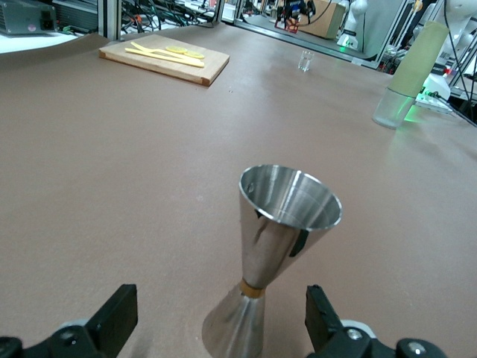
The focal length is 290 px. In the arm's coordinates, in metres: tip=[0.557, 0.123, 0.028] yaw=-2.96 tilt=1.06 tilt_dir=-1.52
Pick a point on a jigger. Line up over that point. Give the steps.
Jigger: pixel (288, 209)
Where the gripper would land: (223, 291)
Error right in the picture ≈ 0.023 m
Error up in the picture ≈ 0.014 m
Picture right, in the arm's axes = (cos(yaw), sin(yaw)) = (cos(-2.96), sin(-2.96)) = (-0.984, -0.181)
Picture up, in the arm's axes = (-sin(yaw), cos(yaw)) = (0.181, -0.984)
Move = error right × picture right + error up × picture up = 0.023 × (-0.984, -0.181) + 0.014 × (0.181, -0.984) = (-0.020, -0.018) m
Target = tip + move = (0.557, 0.123) + (-0.020, -0.018) = (0.537, 0.105) m
Length of the move = √((-0.020)² + (-0.018)²) = 0.027 m
Lined up to begin with (within 0.02 m)? 0.027 ≥ 0.02, so no
